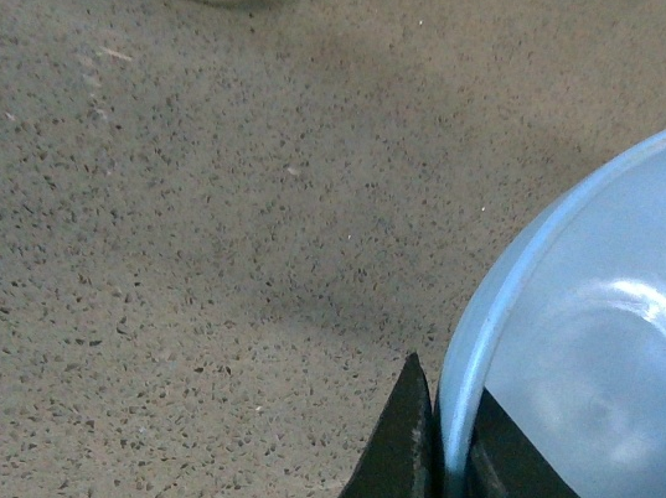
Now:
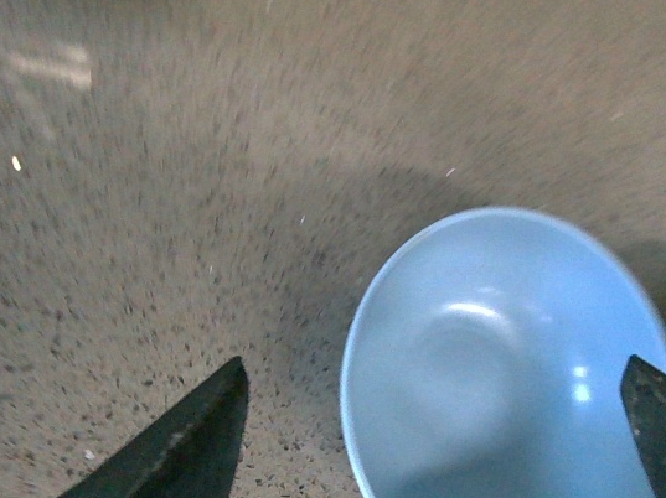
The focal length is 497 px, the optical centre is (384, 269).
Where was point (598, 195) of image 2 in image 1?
hidden
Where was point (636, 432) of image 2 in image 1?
on the gripper
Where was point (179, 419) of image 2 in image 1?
on the gripper
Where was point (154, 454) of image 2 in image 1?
on the gripper
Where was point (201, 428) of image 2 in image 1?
on the gripper
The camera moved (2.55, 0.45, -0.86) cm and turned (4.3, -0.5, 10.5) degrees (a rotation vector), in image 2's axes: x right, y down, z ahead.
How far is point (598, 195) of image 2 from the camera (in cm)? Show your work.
Same point in image 1: hidden, so can't triangulate
Depth ≈ 31.5 cm
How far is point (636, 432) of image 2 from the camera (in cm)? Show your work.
Same point in image 1: it moves with the camera, so can't triangulate
Depth ≈ 9.5 cm
